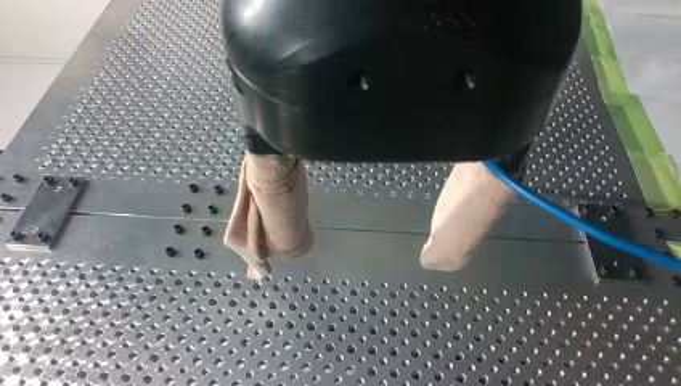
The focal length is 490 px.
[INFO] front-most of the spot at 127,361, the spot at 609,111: spot at 127,361
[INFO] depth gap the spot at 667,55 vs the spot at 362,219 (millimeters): 210
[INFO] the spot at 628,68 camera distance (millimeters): 737
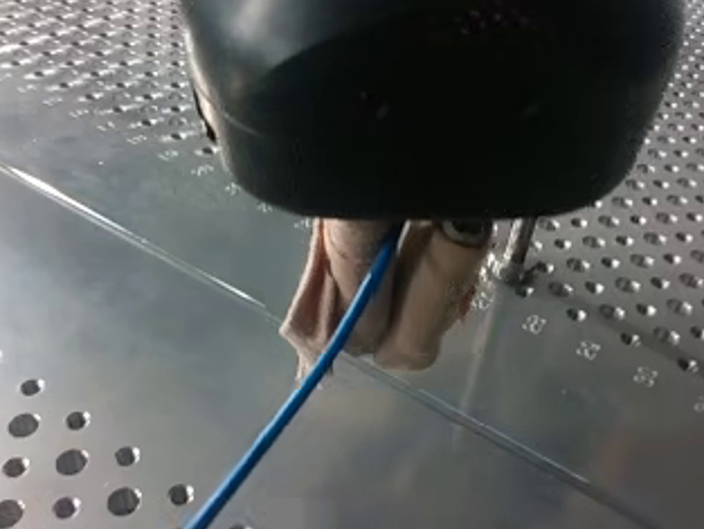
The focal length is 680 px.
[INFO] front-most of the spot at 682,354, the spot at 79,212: spot at 682,354
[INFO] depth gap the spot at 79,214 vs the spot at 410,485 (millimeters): 87
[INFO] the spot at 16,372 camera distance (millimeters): 207
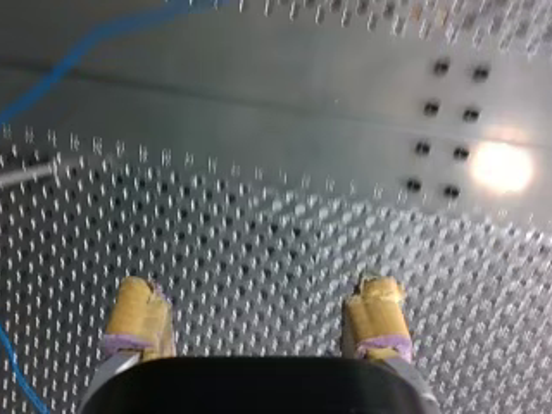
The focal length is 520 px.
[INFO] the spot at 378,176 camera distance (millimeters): 430
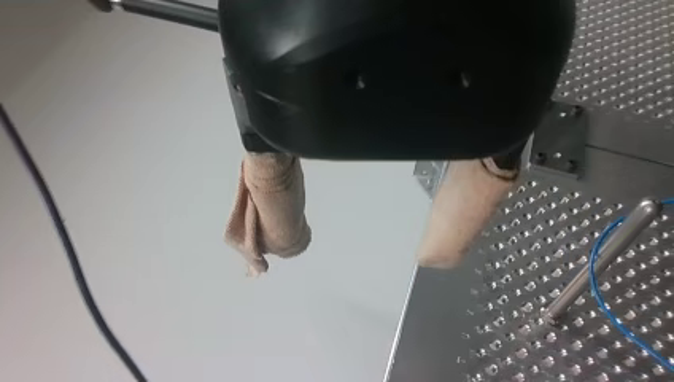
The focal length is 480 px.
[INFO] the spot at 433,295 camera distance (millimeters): 404
